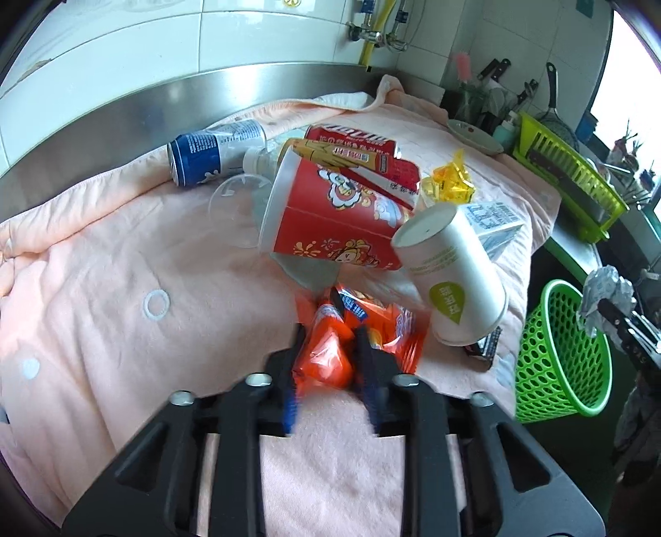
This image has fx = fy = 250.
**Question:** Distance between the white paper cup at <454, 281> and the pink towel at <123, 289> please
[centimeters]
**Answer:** 25.5 centimeters

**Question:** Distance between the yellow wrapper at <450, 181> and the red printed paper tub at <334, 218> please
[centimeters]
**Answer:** 19.1 centimeters

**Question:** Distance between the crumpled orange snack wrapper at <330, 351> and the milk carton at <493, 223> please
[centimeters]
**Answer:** 20.1 centimeters

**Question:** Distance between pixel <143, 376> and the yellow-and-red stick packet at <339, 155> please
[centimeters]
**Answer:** 24.7 centimeters

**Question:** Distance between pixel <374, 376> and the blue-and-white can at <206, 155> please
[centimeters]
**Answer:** 25.6 centimeters

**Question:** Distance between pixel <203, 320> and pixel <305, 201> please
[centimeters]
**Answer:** 11.2 centimeters

